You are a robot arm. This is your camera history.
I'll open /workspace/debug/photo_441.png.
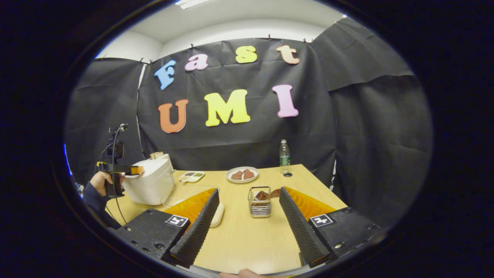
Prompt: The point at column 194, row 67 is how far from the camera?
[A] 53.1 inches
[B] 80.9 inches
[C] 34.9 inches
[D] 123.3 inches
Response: [C] 34.9 inches

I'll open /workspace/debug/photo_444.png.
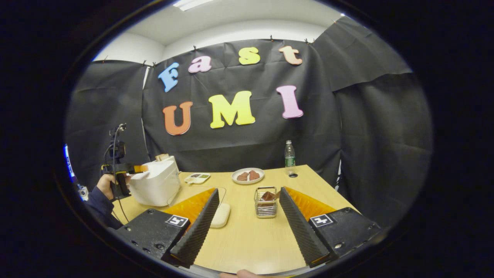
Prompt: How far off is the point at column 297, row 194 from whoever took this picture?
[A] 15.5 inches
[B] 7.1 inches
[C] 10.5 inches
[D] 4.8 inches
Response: [D] 4.8 inches

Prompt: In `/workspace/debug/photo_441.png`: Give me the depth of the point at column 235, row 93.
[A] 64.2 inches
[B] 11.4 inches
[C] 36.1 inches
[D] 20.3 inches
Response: [C] 36.1 inches

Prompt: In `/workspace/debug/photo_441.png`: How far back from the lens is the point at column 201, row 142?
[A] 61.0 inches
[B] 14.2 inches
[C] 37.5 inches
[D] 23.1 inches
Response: [C] 37.5 inches

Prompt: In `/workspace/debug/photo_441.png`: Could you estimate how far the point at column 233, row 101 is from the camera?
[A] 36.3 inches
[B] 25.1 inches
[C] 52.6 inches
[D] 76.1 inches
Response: [A] 36.3 inches

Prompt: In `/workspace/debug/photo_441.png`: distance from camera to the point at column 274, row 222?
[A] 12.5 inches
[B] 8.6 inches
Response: [A] 12.5 inches

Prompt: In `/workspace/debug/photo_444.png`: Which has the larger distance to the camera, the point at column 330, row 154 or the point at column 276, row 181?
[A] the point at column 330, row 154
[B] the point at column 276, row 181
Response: [A] the point at column 330, row 154

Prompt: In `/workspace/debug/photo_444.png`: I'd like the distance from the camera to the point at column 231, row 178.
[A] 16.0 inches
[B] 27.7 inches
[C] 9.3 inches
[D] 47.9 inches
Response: [B] 27.7 inches

